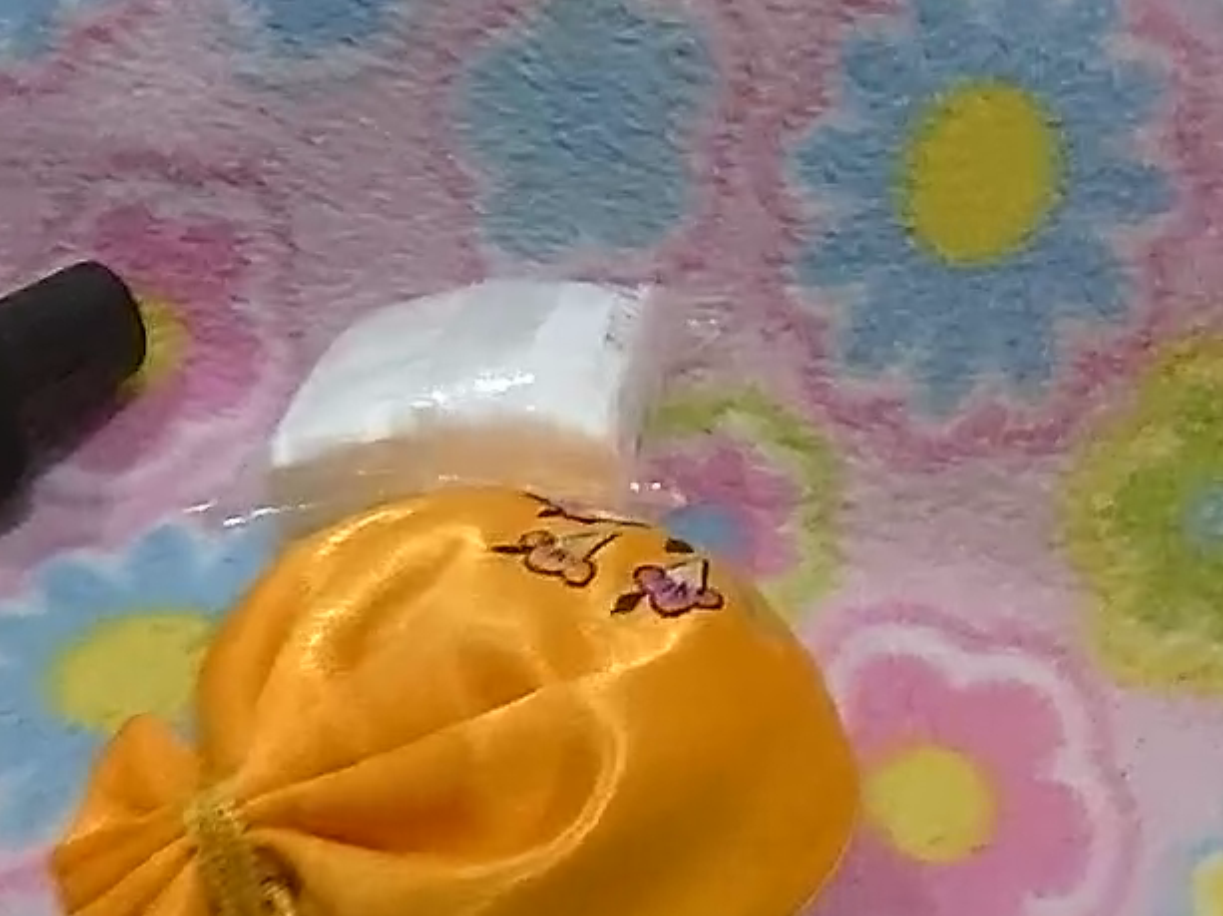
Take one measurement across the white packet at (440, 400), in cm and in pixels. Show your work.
Real size ≈ 5.2 cm
Endpoints: (283, 412), (653, 385)
Size in pixels = √((653 - 283)² + (412 - 385)²) = 371 px
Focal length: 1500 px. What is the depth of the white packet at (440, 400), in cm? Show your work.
Depth = focal length × real size / size in pixels = 1500 × 5.2 / 371 = 21.0 cm
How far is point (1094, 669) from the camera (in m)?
0.22
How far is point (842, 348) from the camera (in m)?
0.23
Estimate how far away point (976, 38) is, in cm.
21.5
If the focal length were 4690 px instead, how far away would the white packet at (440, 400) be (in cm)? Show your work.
Depth = focal length × real size / size in pixels = 4690 × 5.2 / 371 = 65.7 cm
